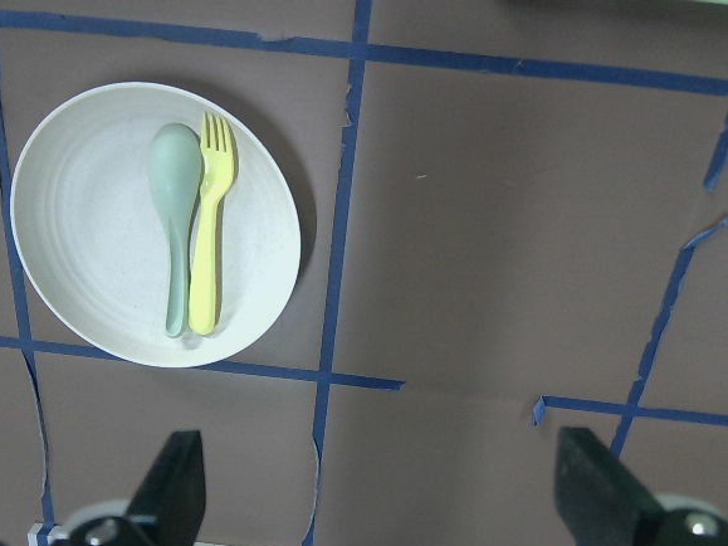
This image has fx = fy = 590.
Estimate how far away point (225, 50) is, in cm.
37.4
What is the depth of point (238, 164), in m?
0.398
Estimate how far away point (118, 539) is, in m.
0.097
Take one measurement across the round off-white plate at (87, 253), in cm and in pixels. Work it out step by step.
True size ≈ 19.9 cm
Edges: (46, 116), (263, 333)
Size in the image = √((263 − 46)² + (333 − 116)²) = 307 px
